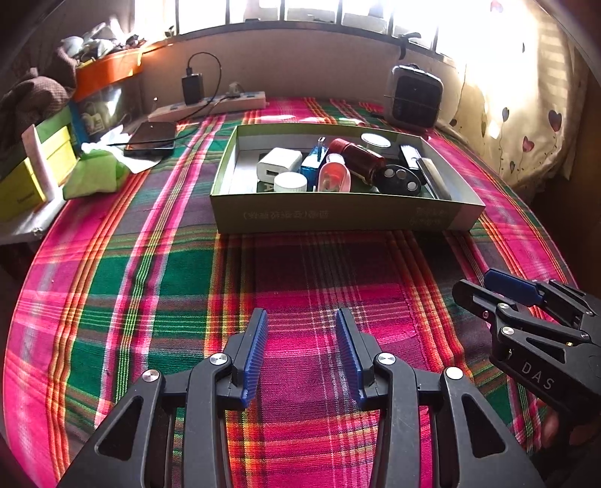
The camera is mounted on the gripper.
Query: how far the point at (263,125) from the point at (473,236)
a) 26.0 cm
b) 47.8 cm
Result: a
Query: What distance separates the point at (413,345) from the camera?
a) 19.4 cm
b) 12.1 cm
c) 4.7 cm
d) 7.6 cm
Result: b
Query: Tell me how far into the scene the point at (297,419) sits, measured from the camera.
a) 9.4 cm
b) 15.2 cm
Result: a
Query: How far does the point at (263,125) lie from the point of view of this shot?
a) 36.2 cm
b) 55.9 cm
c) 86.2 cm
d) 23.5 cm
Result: d
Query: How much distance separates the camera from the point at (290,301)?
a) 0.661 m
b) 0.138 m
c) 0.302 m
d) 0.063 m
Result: b
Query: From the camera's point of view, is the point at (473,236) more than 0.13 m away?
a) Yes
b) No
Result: a
